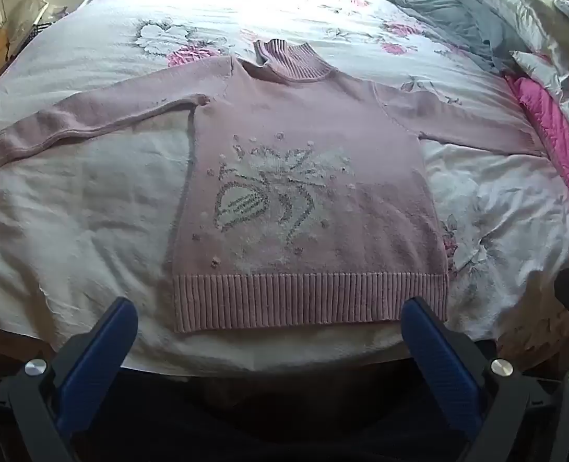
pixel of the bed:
69,205
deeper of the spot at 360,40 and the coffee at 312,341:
Not found
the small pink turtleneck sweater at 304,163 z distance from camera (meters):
0.527
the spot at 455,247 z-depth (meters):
0.507
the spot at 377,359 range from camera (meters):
0.471
